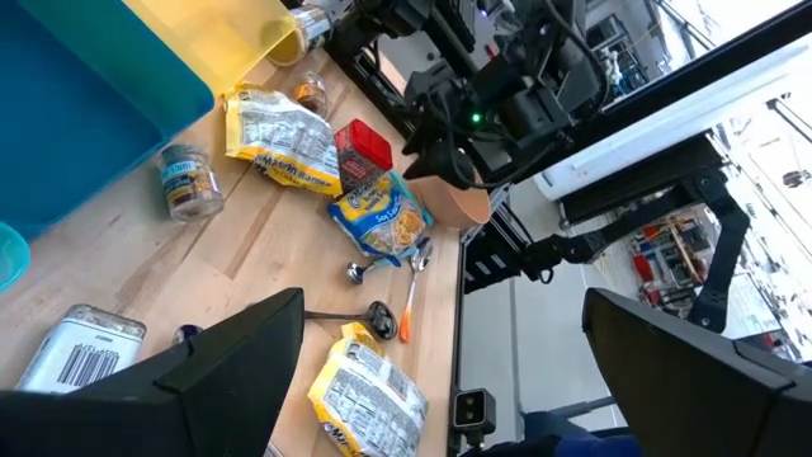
If a photographer sorted just the spice jar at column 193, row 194 and the ramen packet at column 382, row 217 into near and far layers, would the ramen packet at column 382, row 217 go in the background or the foreground?
the background
The ramen packet at column 382, row 217 is not as close as the spice jar to which side edge of the photo, left or right?
left
To push the spice jar closer to the ramen packet at column 382, row 217, which way in the camera image should the gripper shove it, right or left?
right
Would the spice jar lead if the spice jar and the ramen packet at column 382, row 217 got reeled in toward the camera together?
yes
